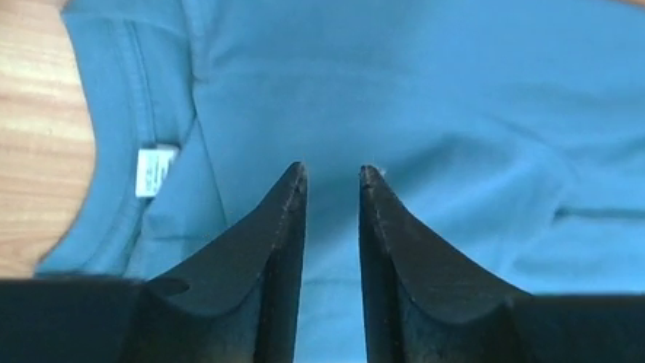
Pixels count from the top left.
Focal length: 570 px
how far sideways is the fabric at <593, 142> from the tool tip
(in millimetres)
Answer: 159 to the right
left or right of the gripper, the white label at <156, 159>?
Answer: left
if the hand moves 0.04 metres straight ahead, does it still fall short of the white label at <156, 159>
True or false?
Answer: True.
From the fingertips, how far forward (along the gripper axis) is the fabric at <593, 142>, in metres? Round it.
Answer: 0.13
